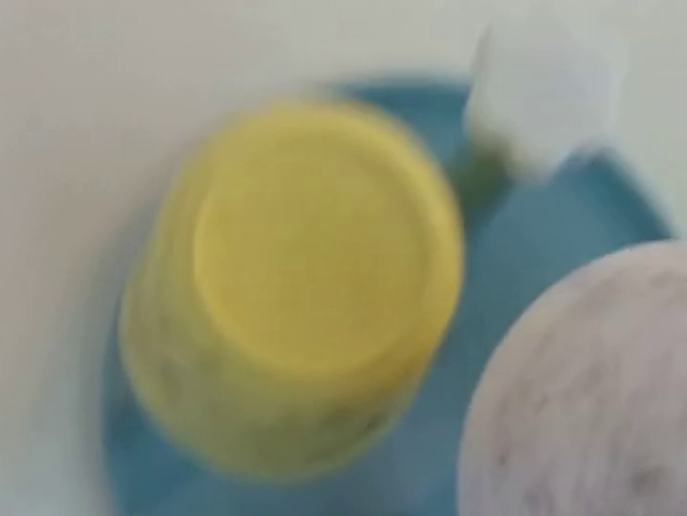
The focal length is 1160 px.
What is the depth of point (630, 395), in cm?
13.7
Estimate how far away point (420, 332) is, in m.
0.226
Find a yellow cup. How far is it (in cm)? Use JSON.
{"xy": [297, 278], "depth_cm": 21.8}
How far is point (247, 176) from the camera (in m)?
0.217
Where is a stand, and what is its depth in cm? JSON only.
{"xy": [597, 218], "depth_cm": 40.0}
